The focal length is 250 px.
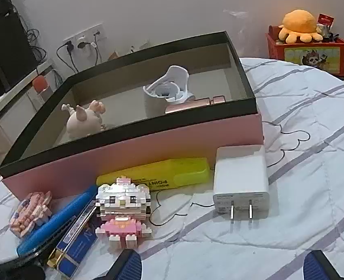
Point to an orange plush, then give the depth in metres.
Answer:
[298,24], 0.857 metres

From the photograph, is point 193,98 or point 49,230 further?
point 193,98

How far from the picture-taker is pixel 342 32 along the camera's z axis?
970 mm

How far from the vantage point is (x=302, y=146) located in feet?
0.650

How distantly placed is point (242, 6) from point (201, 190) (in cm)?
109.3

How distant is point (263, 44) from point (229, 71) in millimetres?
899

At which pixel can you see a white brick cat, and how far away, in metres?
[122, 207], 0.177 metres

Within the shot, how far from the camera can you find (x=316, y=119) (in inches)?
8.73

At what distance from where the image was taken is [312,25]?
85.3cm

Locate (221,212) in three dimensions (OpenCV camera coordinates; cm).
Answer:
(3.5, 5.2, 17.2)

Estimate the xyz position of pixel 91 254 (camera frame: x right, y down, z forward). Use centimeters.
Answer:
(-6.8, 8.7, 17.8)

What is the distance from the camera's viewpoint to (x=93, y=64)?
127.9cm

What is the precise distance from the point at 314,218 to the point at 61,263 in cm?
19.0

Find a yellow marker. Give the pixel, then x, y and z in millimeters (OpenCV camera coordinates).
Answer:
(161, 176), at (-9, 29, 202)

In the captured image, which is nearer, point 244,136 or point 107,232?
point 107,232

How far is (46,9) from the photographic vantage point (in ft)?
3.646

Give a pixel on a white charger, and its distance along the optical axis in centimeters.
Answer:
[242, 180], 16.6 centimeters

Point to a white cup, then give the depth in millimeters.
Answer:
[169,88], 273 millimeters

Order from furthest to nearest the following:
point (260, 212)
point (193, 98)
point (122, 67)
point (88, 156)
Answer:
1. point (122, 67)
2. point (193, 98)
3. point (88, 156)
4. point (260, 212)

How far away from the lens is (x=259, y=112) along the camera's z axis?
0.594 feet

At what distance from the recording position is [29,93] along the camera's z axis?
1.105 meters

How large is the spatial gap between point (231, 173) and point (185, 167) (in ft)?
0.134
